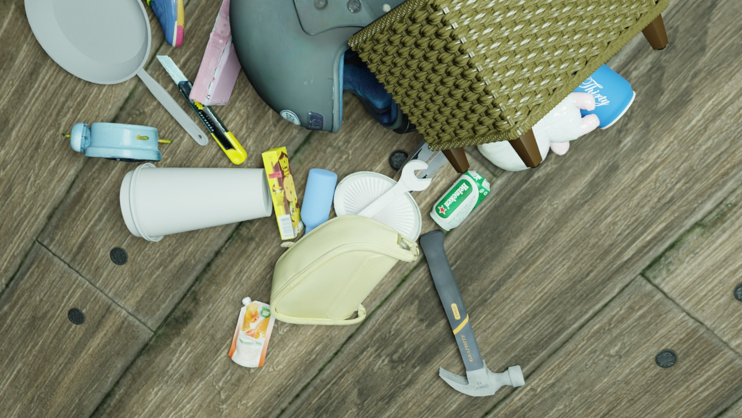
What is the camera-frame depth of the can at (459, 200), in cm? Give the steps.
Opposite edges: (482, 176), (437, 224)
Physical span parallel to the image plane: about 10.8 cm
Span in the image = sqrt((482 - 437)^2 + (224 - 176)^2) = 66 px
Focal length: about 530 px
Depth = focal length * physical span / span in the image = 530 * 10.8 / 66 = 86.7 cm
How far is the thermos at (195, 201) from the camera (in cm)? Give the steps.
Opposite edges: (121, 208), (265, 177)
Physical span parallel to the image plane: about 24.8 cm
Span in the image = sqrt((265 - 121)^2 + (208 - 177)^2) = 147 px
Depth = focal length * physical span / span in the image = 530 * 24.8 / 147 = 89.4 cm
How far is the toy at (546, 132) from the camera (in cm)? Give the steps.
Opposite edges: (486, 158), (594, 98)
Physical span parallel to the image plane: about 18.2 cm
Span in the image = sqrt((594 - 486)^2 + (158 - 98)^2) = 124 px
Depth = focal length * physical span / span in the image = 530 * 18.2 / 124 = 77.8 cm
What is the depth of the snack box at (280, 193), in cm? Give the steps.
Opposite edges: (273, 148), (293, 239)
Physical span parallel to the image plane: about 15.6 cm
Span in the image = sqrt((293 - 273)^2 + (239 - 148)^2) = 93 px
Depth = focal length * physical span / span in the image = 530 * 15.6 / 93 = 88.9 cm
